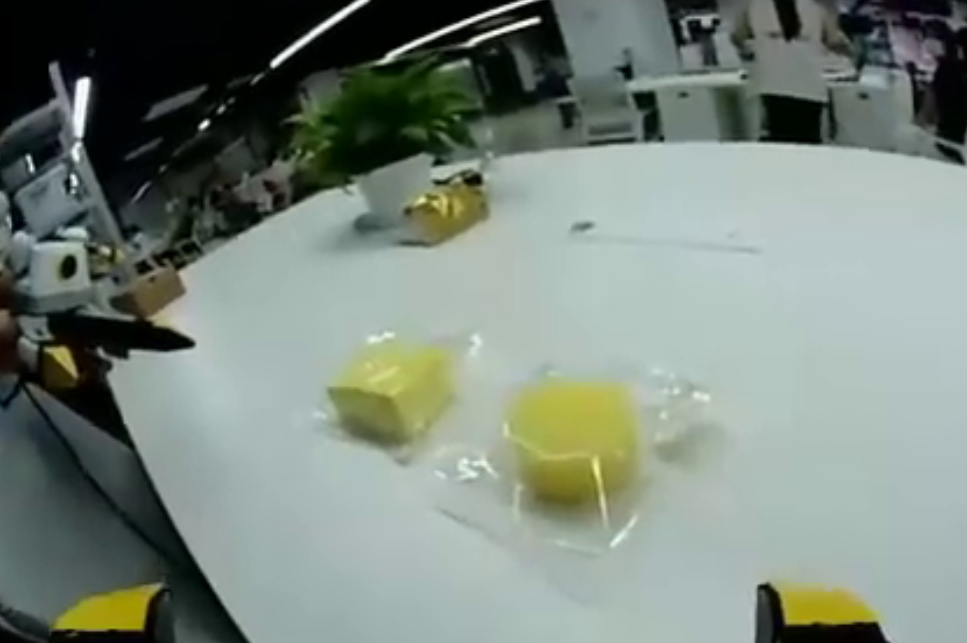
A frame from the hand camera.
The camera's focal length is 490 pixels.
Q1. For a close-range photo scan at the same distance, which of the potted plant or the yellow silicone block @ (x=569, y=427) would take fewer shots to cover completely?
A1. The yellow silicone block.

Q2. After trading the spots of the yellow silicone block @ (x=569, y=427) and the potted plant, which way would the potted plant have moved in the picture, left or right?
A2. Right.

Q3. Looking at this photo, which side of the potted plant holds the yellow silicone block @ (x=569, y=427), right or left?
A3. Right.

Q4. Would recording the width of the potted plant in place of the width of the yellow silicone block @ (x=569, y=427) underestimate or overestimate the true width of the yellow silicone block @ (x=569, y=427)?
A4. Overestimate.

